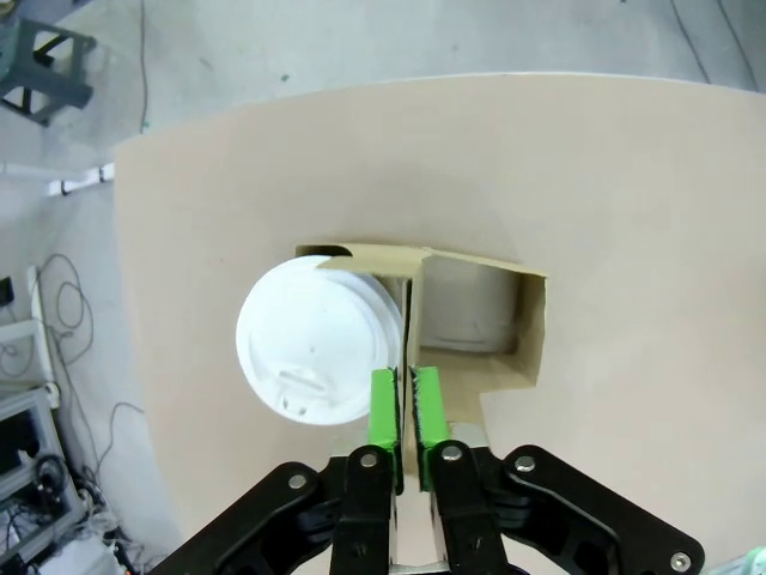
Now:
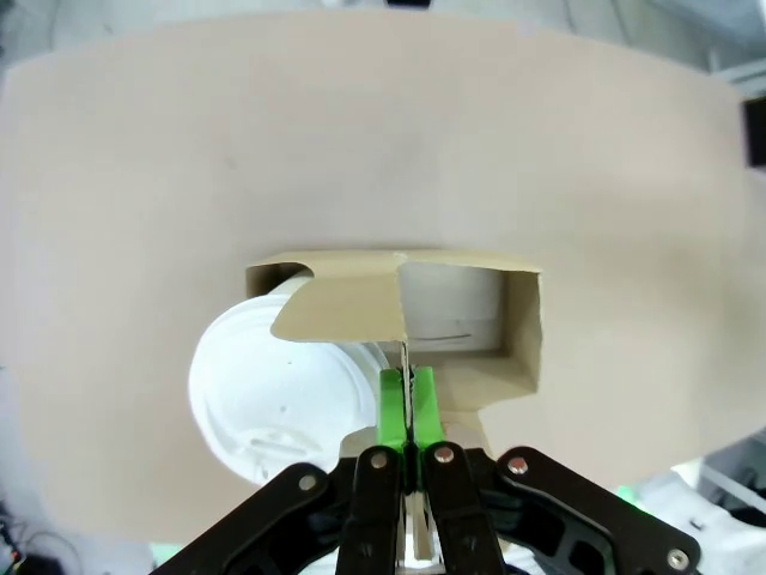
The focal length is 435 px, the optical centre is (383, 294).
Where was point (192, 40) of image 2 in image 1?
[358, 113]
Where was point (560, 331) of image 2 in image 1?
[741, 413]
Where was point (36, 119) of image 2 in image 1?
[171, 206]
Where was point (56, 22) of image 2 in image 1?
[150, 58]
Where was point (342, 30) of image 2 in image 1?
[534, 100]
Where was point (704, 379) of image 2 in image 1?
out of view
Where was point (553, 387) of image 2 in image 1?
[728, 466]
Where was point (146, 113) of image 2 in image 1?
[316, 204]
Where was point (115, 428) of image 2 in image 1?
hidden
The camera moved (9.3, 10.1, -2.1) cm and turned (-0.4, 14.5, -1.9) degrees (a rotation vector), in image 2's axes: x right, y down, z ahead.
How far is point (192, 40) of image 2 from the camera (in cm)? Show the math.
Same point in image 1: (358, 113)
Lens distortion: too large to triangulate
Estimated depth: about 37.6 cm
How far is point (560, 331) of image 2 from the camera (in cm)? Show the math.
Same point in image 1: (741, 413)
Lens distortion: too large to triangulate
Estimated depth: about 46.6 cm
